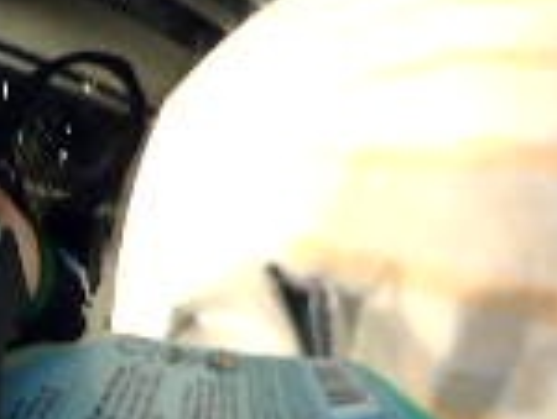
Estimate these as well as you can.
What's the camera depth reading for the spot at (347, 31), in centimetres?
24 centimetres
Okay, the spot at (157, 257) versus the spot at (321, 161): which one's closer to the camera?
The spot at (321, 161)
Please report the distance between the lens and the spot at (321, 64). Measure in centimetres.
25 centimetres
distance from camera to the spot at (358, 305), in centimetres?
16 centimetres
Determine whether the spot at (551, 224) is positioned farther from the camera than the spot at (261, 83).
Nope
